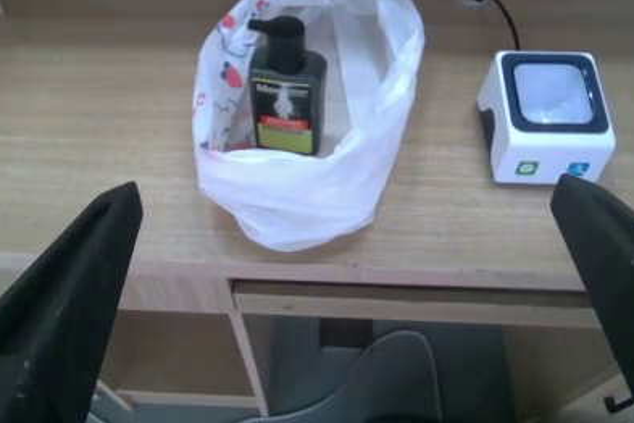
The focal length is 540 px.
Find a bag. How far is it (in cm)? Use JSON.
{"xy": [300, 199], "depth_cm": 40.4}
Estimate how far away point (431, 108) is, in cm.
54.5
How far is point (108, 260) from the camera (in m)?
0.110
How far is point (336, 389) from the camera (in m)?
1.080
